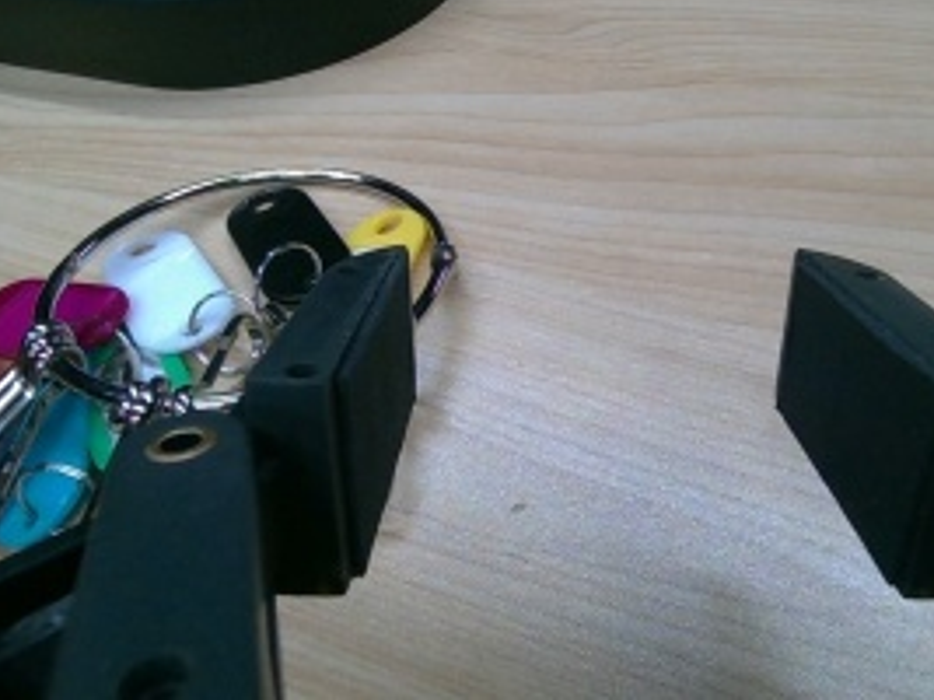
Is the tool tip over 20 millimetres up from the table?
Yes.
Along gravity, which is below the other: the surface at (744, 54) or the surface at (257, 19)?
The surface at (744, 54).
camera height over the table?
128 millimetres.
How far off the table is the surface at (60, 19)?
21 millimetres.
